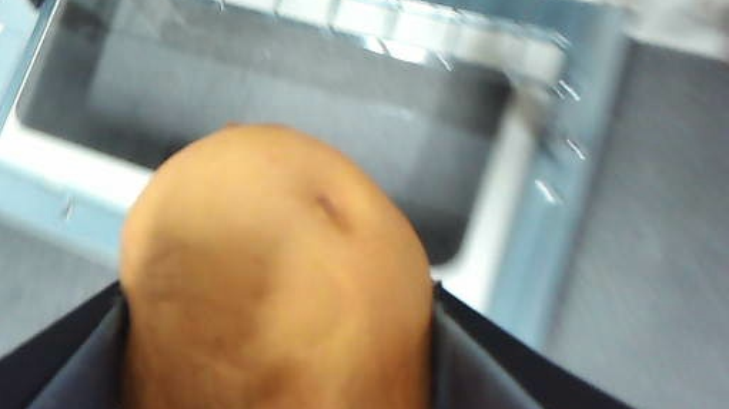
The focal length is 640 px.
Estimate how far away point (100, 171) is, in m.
0.299
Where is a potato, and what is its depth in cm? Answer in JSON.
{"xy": [280, 324], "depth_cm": 9.9}
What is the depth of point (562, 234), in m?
0.257
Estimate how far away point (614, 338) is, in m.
0.276
